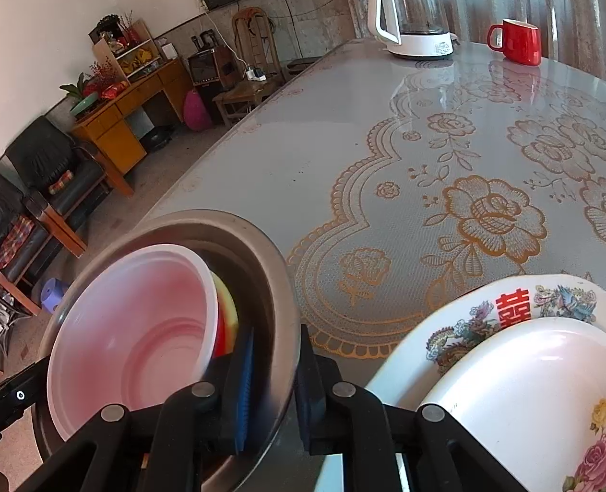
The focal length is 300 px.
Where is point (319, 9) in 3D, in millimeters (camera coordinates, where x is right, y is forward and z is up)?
(159, 1475, 1552)

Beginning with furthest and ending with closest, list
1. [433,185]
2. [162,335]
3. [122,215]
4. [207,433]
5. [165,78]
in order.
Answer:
[165,78] → [122,215] → [433,185] → [162,335] → [207,433]

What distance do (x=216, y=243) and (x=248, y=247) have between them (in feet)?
0.083

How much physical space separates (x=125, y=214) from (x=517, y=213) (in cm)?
236.7

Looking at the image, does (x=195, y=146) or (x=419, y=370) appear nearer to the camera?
(x=419, y=370)

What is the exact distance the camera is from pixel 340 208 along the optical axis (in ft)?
0.774

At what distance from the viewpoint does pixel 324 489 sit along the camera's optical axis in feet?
0.272

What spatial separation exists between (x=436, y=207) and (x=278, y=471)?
0.680 feet

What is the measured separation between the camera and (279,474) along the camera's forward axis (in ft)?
0.396

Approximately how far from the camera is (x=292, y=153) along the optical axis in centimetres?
31.0

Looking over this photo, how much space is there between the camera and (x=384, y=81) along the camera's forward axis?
1.293ft

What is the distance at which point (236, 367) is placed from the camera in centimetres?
8.5

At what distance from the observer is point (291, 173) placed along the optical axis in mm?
286

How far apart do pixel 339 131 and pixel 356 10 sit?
5.428 feet

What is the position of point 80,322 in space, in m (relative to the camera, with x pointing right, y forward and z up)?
(-0.132, 0.135, -0.045)

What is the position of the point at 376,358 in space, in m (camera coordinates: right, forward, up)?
(0.042, 0.153, -0.062)

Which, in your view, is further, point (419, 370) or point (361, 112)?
point (361, 112)

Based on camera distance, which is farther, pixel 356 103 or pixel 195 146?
pixel 195 146

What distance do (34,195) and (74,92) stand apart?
3.202 ft

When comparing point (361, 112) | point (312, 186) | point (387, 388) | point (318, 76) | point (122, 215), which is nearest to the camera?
point (387, 388)

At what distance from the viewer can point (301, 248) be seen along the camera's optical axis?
0.219 m

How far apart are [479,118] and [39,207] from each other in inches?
97.16

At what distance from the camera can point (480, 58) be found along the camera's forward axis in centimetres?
41.1
